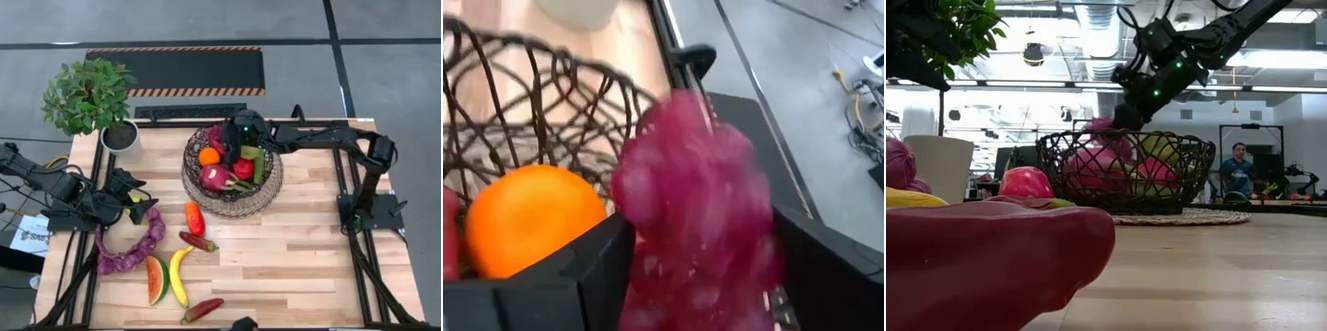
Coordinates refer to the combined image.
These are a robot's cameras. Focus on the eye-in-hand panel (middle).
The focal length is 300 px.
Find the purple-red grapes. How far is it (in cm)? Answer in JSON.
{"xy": [691, 202], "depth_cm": 8.7}
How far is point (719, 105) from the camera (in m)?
1.984
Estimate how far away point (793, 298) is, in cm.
8.4
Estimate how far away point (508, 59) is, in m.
0.302
